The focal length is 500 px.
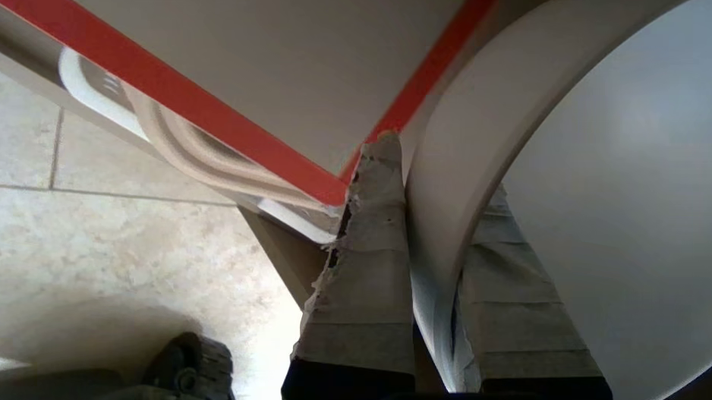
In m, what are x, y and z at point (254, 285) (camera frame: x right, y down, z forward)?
(-0.153, 0.129, 0.759)

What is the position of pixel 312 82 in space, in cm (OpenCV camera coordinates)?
(-1.3, -3.5, 14.6)

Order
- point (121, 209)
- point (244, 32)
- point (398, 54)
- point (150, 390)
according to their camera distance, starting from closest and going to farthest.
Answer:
point (244, 32) → point (398, 54) → point (150, 390) → point (121, 209)

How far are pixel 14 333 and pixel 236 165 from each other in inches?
21.75

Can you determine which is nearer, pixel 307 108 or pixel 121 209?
pixel 307 108

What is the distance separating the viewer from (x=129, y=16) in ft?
0.385

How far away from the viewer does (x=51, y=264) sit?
2.008 ft

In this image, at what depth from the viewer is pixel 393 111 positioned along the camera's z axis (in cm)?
16.3

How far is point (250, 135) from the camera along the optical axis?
143 mm

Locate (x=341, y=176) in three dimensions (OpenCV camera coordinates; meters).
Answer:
(-0.005, -0.008, 0.163)

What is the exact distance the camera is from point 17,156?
21.58 inches

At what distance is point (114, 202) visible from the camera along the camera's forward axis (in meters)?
0.616

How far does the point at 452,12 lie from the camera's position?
0.159 meters

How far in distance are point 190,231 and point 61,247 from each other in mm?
150

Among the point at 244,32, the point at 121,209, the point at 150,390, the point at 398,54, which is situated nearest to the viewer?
the point at 244,32

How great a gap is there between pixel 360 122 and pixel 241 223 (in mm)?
573

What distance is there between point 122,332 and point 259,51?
664 millimetres

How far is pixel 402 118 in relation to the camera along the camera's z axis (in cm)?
16.6

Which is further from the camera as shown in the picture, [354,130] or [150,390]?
[150,390]

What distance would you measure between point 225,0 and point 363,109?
53 mm

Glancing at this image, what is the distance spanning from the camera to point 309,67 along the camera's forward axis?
144mm

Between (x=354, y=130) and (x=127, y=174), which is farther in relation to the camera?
(x=127, y=174)

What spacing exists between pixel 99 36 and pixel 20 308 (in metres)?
0.630
